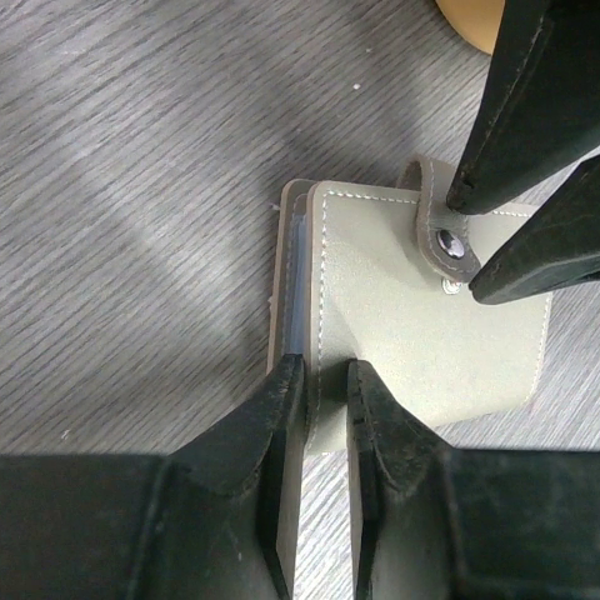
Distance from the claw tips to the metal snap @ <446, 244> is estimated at 0.050 meters.
